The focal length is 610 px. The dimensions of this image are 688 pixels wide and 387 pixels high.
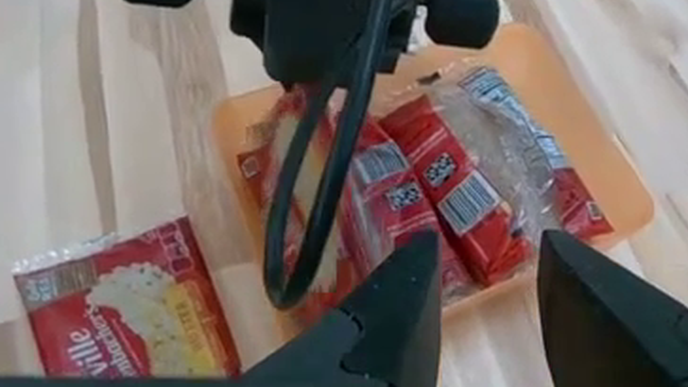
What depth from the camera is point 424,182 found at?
42.8 cm

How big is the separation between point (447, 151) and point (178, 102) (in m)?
0.217

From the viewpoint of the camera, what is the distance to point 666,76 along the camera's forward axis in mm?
527

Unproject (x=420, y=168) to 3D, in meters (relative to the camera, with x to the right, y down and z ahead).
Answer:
(0.055, -0.017, 0.431)

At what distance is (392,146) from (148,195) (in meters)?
0.176

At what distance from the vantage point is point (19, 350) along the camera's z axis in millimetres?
407

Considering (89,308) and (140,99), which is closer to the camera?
(89,308)

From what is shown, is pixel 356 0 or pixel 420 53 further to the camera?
pixel 420 53

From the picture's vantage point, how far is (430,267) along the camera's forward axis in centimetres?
9.0

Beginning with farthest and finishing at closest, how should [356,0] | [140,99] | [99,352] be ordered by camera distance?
[140,99]
[99,352]
[356,0]

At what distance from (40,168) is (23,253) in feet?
0.216

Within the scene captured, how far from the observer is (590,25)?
554 mm

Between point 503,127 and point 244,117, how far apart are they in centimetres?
19.7

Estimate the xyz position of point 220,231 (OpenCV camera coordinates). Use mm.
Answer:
(-83, 25, 447)

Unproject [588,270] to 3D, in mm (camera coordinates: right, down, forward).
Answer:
(34, 11, 83)

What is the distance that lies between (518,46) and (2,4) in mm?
440

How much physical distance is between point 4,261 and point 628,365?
0.445 meters

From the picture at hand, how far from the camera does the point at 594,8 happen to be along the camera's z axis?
56.6 cm

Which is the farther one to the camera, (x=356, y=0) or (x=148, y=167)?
(x=148, y=167)

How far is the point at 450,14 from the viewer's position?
0.298m

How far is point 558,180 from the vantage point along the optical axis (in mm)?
410

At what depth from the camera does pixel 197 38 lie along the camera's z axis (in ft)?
1.755

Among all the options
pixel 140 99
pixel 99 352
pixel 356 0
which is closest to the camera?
pixel 356 0
